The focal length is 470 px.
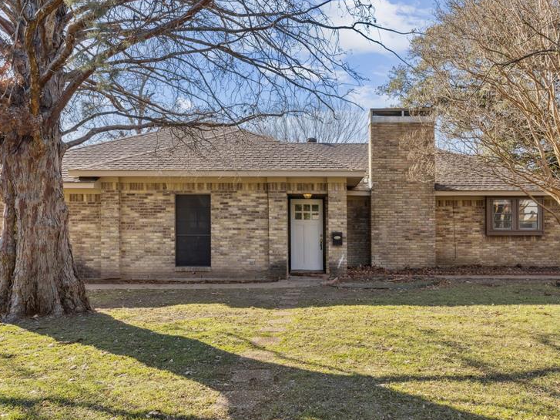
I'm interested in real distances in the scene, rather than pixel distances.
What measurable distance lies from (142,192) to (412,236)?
8167 millimetres

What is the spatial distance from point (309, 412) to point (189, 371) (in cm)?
155

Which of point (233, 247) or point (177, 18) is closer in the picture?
point (177, 18)

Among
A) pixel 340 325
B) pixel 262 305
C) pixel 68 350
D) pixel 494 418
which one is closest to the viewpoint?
pixel 494 418

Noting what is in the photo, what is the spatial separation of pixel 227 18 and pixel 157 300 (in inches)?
214

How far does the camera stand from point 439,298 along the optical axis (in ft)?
30.5

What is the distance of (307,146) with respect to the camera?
15.2m

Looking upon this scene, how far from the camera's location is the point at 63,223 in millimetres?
7494

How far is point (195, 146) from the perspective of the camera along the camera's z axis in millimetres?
8629

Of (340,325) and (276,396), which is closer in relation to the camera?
(276,396)

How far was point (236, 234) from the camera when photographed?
12540mm

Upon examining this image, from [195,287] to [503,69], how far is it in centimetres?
839

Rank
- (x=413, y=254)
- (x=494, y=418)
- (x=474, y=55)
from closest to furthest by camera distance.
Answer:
1. (x=494, y=418)
2. (x=474, y=55)
3. (x=413, y=254)

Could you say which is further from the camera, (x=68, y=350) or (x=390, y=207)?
(x=390, y=207)

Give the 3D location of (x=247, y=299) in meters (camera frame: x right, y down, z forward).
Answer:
(-0.65, 1.79, 9.31)

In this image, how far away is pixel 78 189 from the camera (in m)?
12.2

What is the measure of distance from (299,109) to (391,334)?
11.4 ft

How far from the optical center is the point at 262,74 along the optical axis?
22.6 ft

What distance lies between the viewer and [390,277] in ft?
41.6

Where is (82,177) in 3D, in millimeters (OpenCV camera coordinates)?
(-5304, -864, 12276)

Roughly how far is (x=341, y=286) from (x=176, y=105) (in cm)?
569

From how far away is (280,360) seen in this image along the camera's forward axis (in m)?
5.19

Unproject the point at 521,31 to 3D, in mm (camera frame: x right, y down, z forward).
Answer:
(4974, -3681, 9820)
